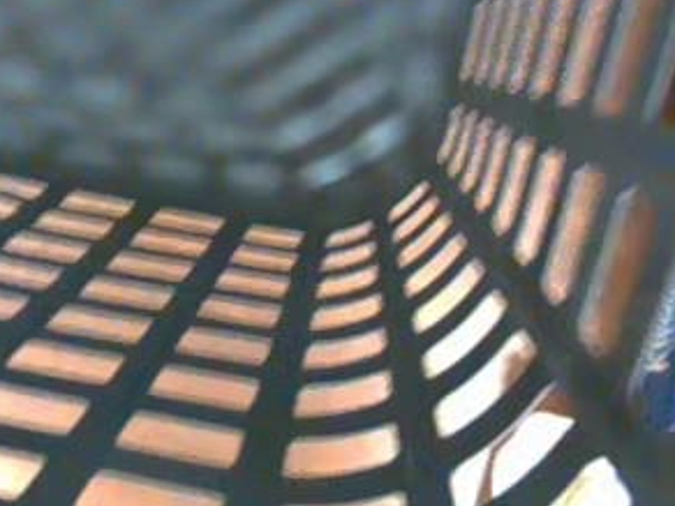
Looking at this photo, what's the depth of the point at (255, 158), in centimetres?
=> 30.1 centimeters.
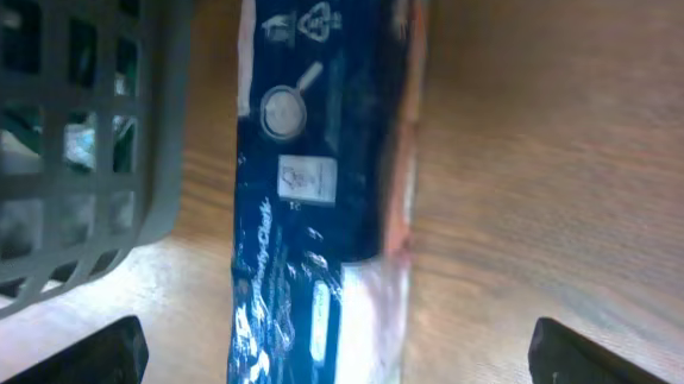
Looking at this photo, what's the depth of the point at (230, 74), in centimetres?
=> 22.0 centimeters.
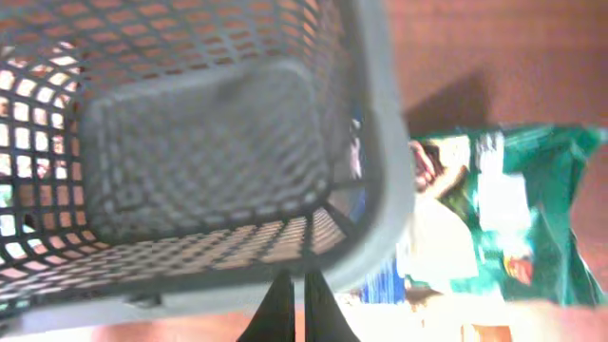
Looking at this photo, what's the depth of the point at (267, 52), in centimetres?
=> 43.1 centimeters.
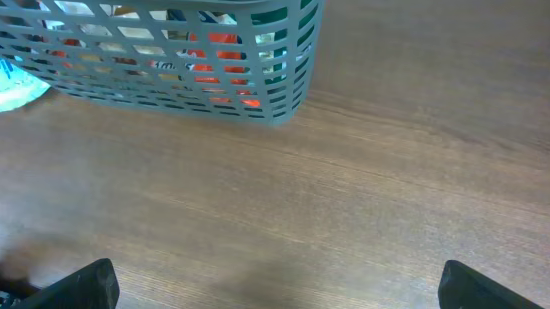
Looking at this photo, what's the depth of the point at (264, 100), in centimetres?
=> 34.9 centimeters.
